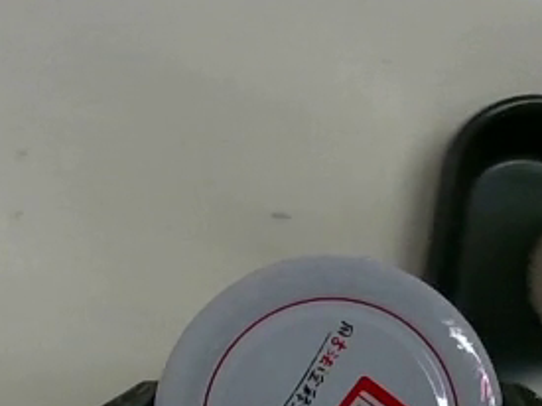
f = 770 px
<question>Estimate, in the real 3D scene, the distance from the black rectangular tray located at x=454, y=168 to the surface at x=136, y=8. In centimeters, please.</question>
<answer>Approx. 14.4cm</answer>
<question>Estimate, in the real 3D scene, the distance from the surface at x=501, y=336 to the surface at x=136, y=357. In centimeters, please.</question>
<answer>Approx. 13.5cm</answer>
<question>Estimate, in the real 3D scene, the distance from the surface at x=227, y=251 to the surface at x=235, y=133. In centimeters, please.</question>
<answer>Approx. 4.8cm</answer>
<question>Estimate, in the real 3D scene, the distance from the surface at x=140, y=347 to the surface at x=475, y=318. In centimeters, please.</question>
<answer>Approx. 12.4cm</answer>
